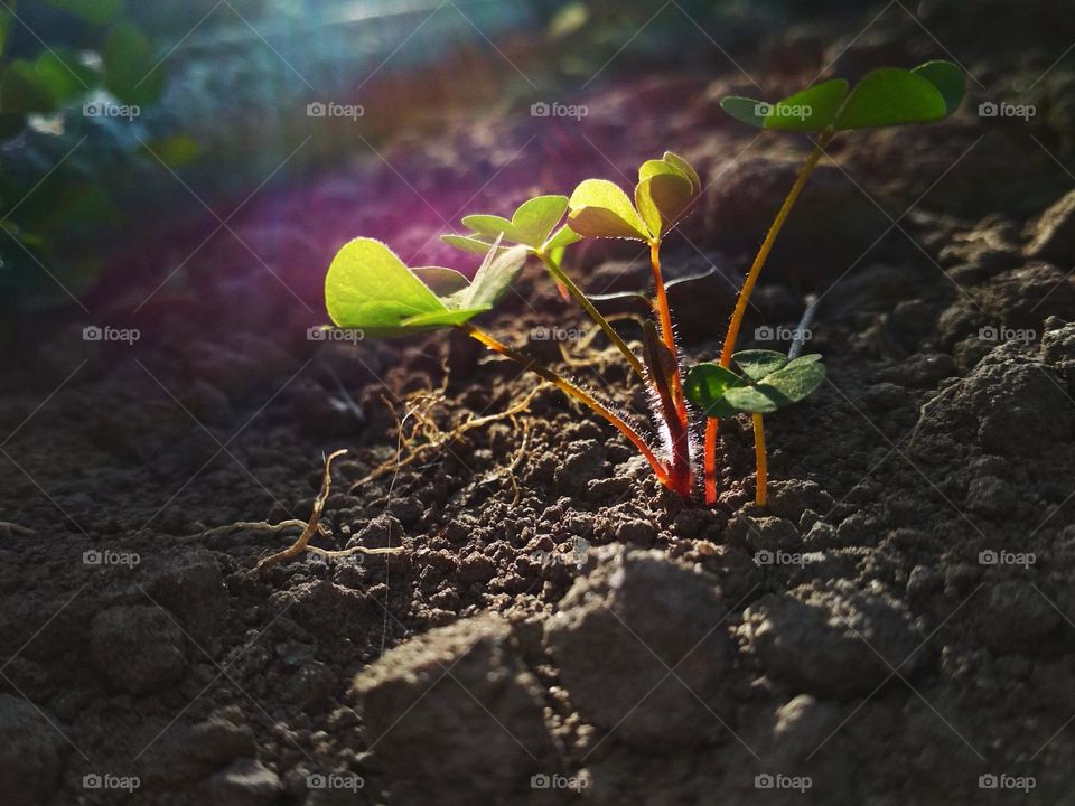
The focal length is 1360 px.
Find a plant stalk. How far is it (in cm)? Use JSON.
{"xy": [745, 300], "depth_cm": 18.1}
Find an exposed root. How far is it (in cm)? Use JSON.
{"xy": [433, 433], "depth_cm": 21.2}
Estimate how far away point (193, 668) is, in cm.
17.5
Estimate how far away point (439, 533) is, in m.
0.194
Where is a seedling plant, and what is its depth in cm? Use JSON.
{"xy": [647, 223], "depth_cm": 18.2}
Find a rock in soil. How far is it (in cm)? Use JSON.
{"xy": [646, 650], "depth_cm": 16.1}
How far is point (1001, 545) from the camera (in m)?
0.170
